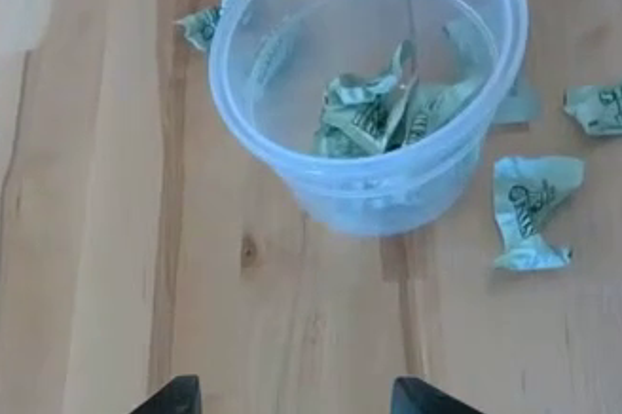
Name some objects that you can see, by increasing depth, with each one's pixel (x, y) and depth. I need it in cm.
1. green wrapped candy: [431, 107]; 23.3 cm
2. green wrapped candy: [274, 52]; 24.6 cm
3. green wrapped candy: [528, 192]; 25.1 cm
4. green wrapped candy: [372, 126]; 25.3 cm
5. green wrapped candy: [346, 90]; 25.8 cm
6. green wrapped candy: [520, 105]; 26.9 cm
7. green wrapped candy: [330, 141]; 27.0 cm

